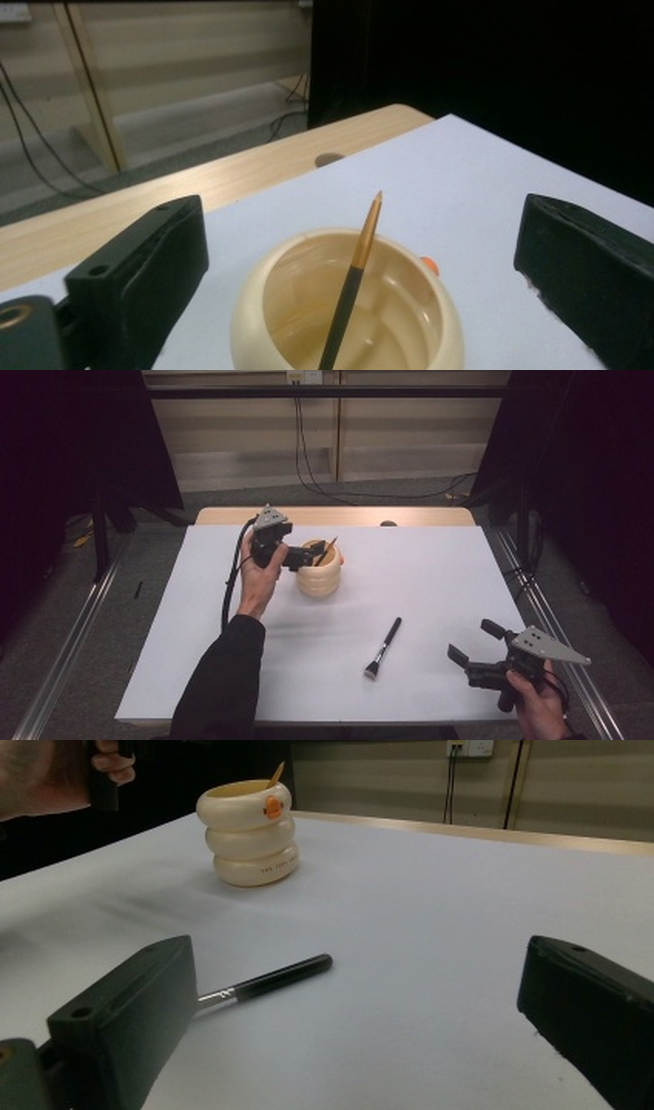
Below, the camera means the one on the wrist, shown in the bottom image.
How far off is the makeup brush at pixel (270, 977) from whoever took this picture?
23.9 cm.
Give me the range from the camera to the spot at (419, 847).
42.6 cm.
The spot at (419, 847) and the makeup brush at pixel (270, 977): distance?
28.0 cm.
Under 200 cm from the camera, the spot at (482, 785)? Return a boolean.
True
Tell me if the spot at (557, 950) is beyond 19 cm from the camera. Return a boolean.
False
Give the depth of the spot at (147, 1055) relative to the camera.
6.6 cm.
